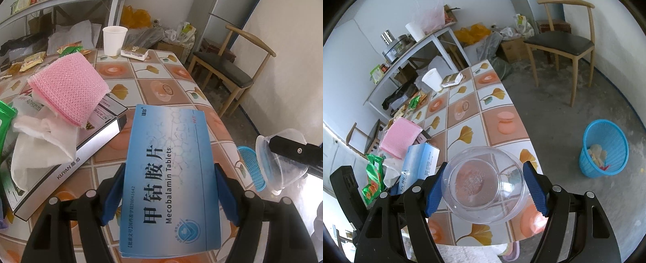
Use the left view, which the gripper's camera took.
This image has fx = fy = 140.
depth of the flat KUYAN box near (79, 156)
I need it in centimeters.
14.3 centimeters.
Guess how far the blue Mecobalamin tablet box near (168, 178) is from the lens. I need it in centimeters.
9.4 centimeters.
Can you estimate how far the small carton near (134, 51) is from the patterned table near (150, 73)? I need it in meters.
0.109 meters.
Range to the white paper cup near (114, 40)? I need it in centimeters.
32.3 centimeters.
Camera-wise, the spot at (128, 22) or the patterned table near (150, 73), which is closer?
The patterned table near (150, 73).
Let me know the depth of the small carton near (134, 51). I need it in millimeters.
363 millimeters.
